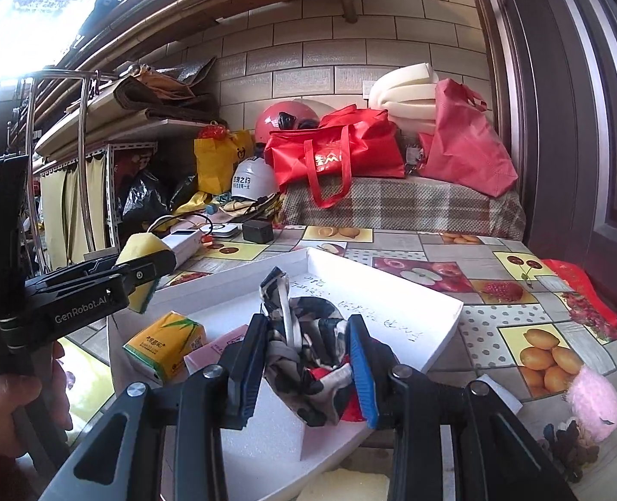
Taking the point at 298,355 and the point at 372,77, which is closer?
the point at 298,355

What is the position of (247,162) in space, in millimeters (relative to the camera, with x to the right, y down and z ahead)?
(-221, -322, 917)

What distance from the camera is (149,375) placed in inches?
7.38

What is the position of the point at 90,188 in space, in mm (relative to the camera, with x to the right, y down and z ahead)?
(-968, -280, 859)

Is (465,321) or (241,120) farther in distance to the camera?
(241,120)

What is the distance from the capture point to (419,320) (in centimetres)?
27.1

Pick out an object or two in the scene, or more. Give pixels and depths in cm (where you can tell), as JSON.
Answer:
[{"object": "bunched black-and-white patterned cloth", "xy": [305, 335], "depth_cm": 11.7}, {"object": "pink fluffy toy", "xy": [594, 404]}, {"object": "fruit-print tablecloth", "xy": [525, 288], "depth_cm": 32.6}, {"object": "pink pack", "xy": [220, 343]}, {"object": "yellow tissue pack", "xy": [168, 340], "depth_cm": 20.8}]

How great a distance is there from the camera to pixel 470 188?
60.7 centimetres

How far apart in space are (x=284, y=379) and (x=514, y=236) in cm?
77.9

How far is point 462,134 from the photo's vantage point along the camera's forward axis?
59.2 cm

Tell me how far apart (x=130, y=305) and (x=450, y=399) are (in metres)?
0.20

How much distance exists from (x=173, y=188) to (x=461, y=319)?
1092 mm

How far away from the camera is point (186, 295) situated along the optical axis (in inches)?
11.61

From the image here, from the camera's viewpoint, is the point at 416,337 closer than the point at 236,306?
Yes

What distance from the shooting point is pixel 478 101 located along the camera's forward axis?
0.73 m

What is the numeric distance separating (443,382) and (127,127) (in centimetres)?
106.4

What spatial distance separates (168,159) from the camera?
1.12 metres

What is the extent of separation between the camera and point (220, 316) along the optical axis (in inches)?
11.70
